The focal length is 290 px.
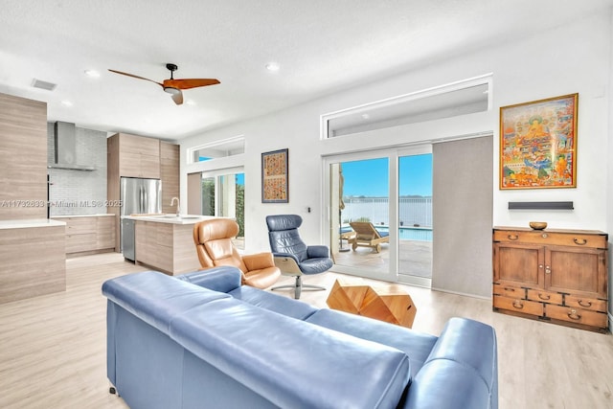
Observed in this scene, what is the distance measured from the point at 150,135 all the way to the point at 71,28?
4.86 meters

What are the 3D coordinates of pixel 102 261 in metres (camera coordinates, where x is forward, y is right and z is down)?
(5.56, -3.90, 1.10)

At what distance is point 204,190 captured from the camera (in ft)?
23.8

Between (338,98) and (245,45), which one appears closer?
(245,45)

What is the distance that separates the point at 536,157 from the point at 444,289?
1.81 meters

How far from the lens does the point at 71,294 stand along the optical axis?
11.7ft

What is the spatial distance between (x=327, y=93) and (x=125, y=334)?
13.4 feet

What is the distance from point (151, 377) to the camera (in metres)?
1.30

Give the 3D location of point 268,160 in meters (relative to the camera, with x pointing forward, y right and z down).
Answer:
(5.46, -0.71, -0.83)

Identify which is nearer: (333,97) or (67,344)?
(67,344)

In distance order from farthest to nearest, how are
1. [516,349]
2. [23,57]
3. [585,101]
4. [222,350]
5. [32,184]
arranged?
[32,184] → [23,57] → [585,101] → [516,349] → [222,350]

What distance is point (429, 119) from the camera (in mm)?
4715

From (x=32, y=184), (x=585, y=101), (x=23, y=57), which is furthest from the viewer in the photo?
(x=32, y=184)

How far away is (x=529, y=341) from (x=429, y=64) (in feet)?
10.3

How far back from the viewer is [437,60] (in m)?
3.52

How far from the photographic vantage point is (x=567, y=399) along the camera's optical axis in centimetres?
166

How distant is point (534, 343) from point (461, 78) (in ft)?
9.26

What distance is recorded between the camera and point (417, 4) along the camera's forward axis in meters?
2.52

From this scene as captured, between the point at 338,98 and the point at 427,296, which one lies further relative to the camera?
the point at 338,98

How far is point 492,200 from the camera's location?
333 centimetres

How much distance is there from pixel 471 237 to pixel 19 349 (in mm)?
4454

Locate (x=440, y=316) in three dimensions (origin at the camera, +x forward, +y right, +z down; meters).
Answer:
(2.87, 1.32, 1.11)

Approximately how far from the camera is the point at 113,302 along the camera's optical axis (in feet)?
5.29
